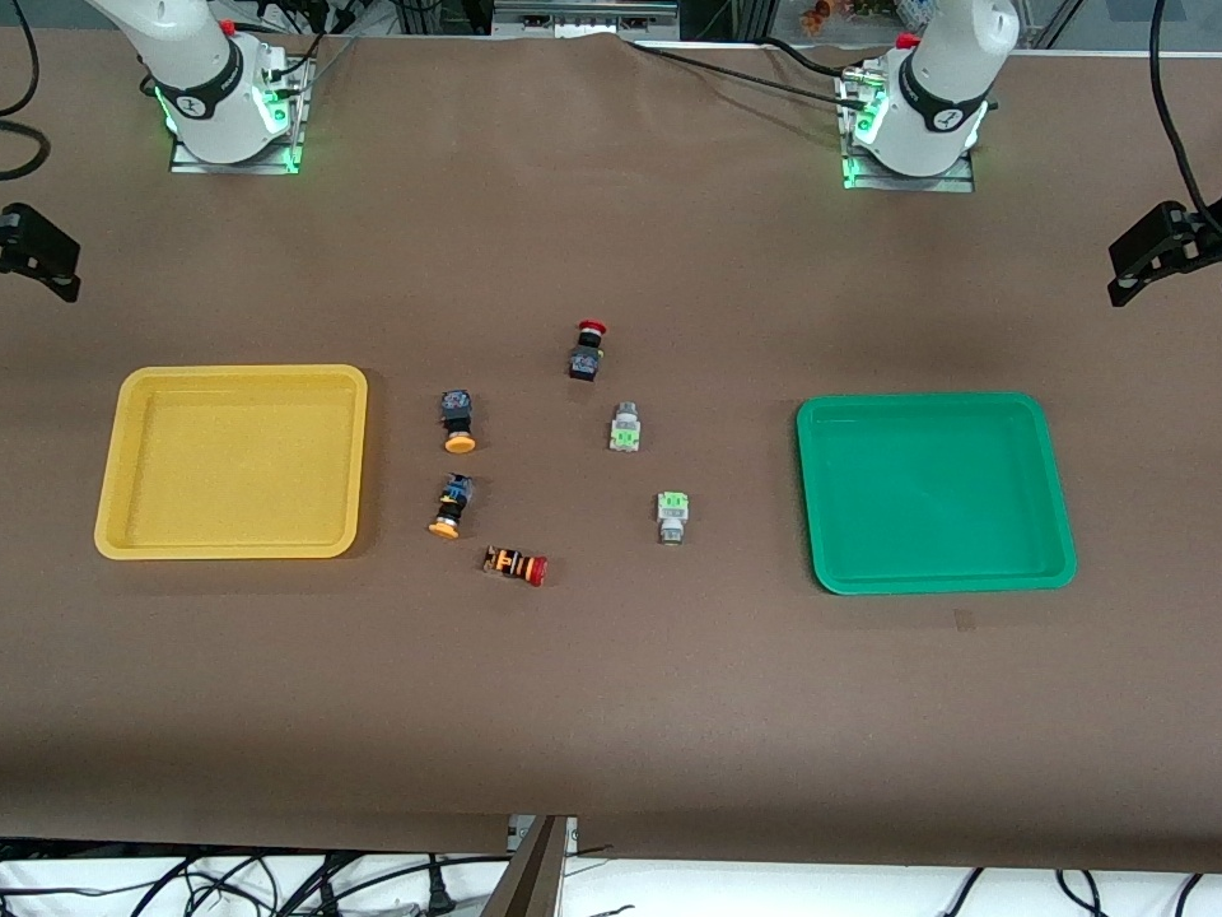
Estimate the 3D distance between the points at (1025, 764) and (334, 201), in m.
1.188
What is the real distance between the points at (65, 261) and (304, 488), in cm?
52.8
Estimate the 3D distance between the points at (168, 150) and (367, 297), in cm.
41.1
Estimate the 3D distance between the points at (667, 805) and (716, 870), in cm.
8.8
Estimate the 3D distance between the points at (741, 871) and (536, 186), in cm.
95.3
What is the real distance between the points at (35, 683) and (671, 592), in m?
0.791
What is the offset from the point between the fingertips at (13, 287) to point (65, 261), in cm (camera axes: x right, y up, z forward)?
7.2, 0.8, -5.1
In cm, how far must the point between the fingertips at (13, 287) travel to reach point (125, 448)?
48.1
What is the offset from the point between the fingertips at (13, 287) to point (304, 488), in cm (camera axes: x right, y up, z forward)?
9.1, -17.4, 44.4
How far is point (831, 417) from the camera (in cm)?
111.8
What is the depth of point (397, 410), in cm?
113.2
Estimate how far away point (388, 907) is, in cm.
94.2
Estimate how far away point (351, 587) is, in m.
1.055
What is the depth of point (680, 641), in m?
1.032
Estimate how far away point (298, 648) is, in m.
1.027
